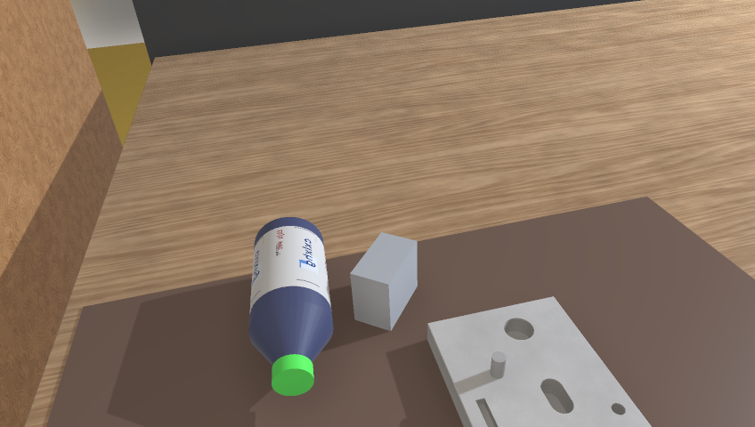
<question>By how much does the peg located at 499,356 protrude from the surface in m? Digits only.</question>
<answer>0.018</answer>
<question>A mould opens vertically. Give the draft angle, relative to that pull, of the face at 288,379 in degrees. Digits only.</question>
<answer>0</answer>
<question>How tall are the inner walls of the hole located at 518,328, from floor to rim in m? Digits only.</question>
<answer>0.016</answer>
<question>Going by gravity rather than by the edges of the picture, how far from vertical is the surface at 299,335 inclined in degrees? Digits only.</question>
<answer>50</answer>
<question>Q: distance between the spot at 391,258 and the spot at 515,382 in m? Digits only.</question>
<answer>0.141</answer>
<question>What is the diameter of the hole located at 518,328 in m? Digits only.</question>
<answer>0.024</answer>
